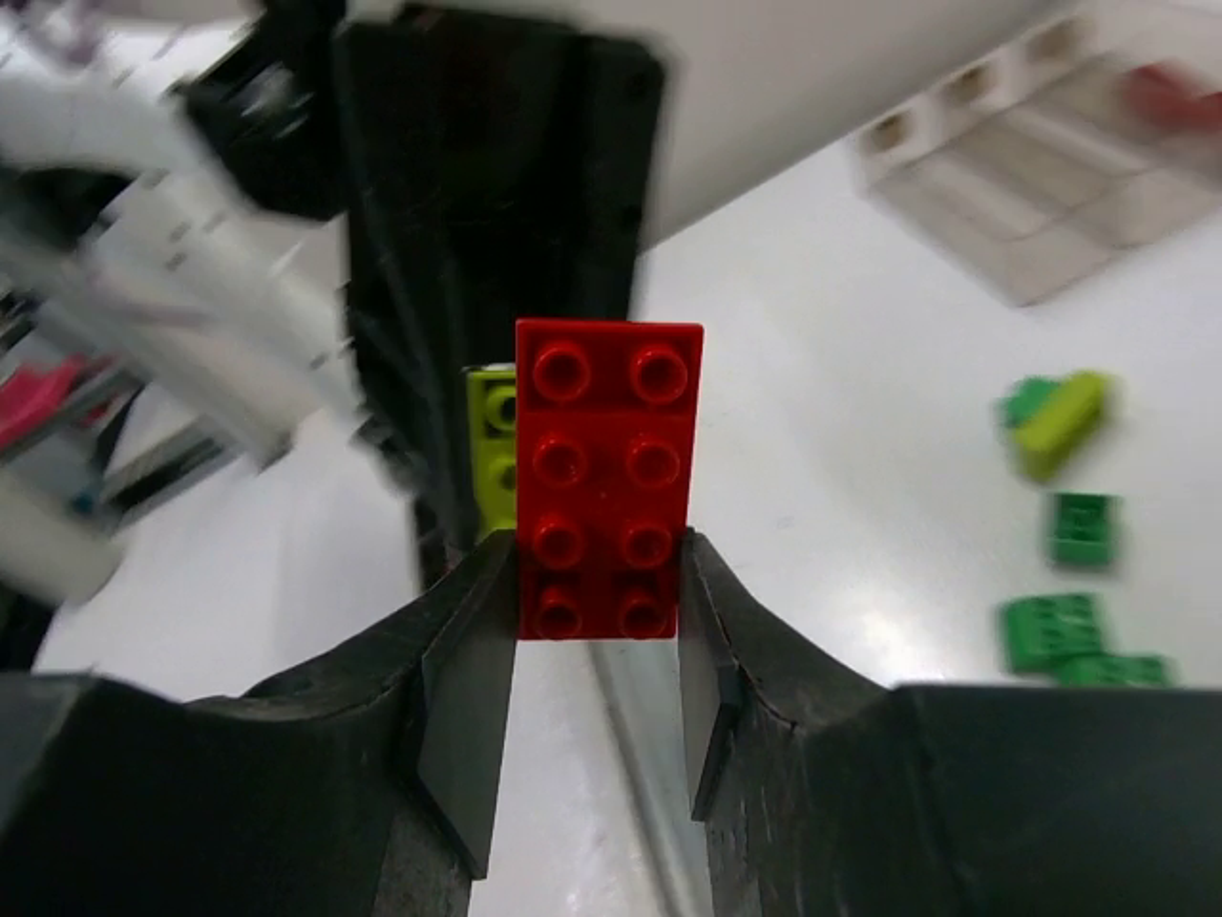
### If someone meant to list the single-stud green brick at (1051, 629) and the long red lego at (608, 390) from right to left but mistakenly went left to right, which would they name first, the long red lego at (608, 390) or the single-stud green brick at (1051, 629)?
the long red lego

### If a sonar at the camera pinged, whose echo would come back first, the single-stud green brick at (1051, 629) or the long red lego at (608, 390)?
the long red lego

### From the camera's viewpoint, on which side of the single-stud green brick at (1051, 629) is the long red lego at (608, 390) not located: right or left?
right

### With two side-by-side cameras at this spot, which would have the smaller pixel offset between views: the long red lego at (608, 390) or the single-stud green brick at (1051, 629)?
the single-stud green brick

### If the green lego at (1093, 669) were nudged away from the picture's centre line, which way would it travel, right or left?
right

